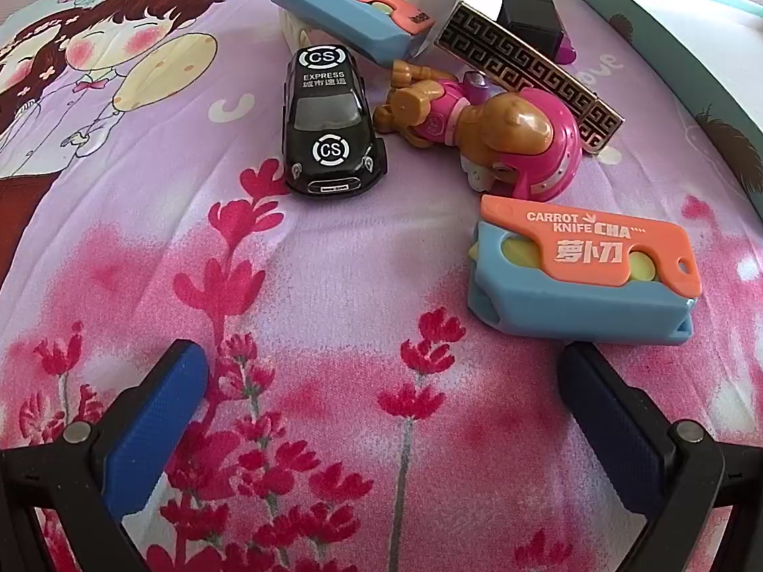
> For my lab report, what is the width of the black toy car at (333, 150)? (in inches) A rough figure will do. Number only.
1
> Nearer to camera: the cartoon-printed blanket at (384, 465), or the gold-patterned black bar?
cartoon-printed blanket
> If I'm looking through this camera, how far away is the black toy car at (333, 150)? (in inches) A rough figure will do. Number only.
5
